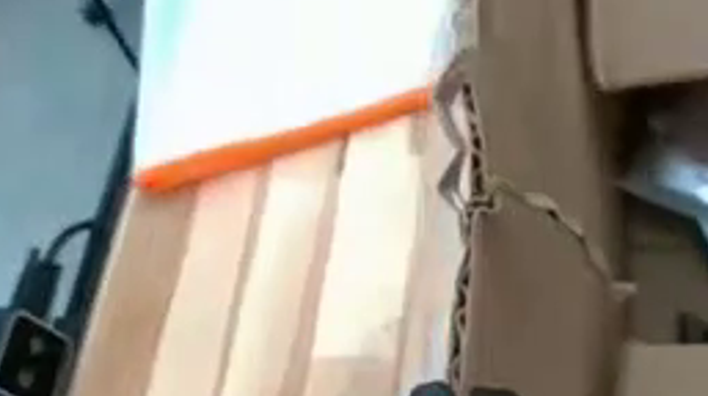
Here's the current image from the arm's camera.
So how far away from us is the point at x=219, y=364 in this picture? In centimetres, please.
Around 44.3cm
The point at x=39, y=301 — depth? In centimetres, please.
Around 48.6cm
How far away from the viewer does the point at x=243, y=196 sit? In centimetres, please.
Around 49.6cm
The point at x=183, y=23 is less than 100cm from camera, true? Return a boolean.
True
what depth is the point at x=359, y=372 at
In centimetres, please.
Around 40.9cm
Give me the depth of the point at x=194, y=70. In centimetres, please.
Around 56.8cm
